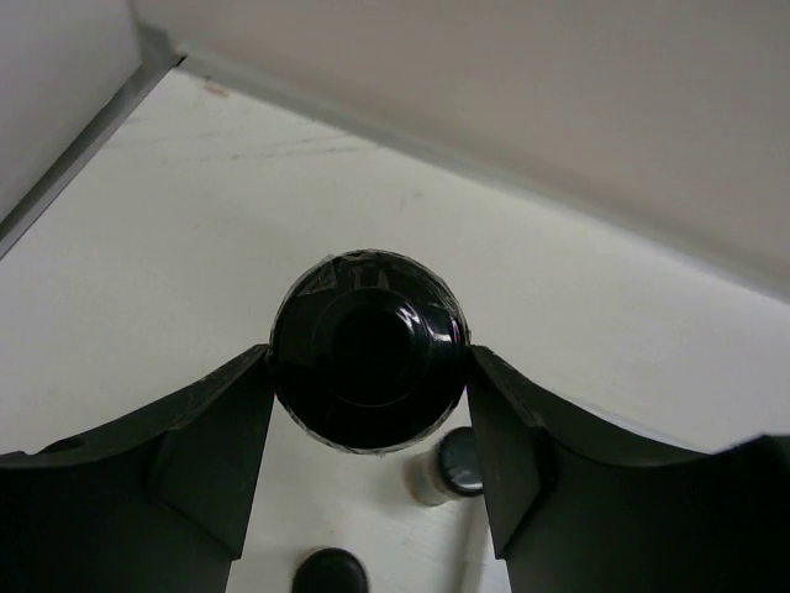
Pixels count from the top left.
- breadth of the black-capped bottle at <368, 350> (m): 0.05
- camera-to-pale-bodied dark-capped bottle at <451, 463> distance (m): 0.28
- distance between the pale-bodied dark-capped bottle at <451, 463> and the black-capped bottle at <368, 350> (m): 0.18
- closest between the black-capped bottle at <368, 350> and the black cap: black-capped bottle
